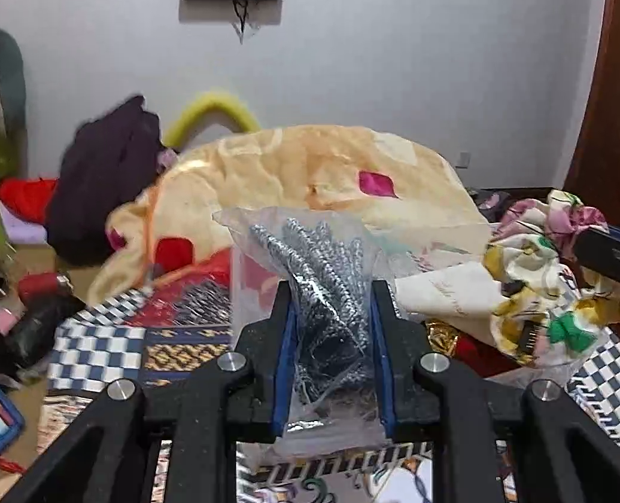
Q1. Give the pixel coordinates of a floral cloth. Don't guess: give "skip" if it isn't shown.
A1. 532,274

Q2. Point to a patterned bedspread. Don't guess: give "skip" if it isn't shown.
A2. 107,345

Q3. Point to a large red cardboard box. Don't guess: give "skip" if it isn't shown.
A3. skip

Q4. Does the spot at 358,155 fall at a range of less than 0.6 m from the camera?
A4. no

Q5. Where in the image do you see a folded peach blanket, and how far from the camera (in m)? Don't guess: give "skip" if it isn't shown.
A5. 310,171, 0.774 m

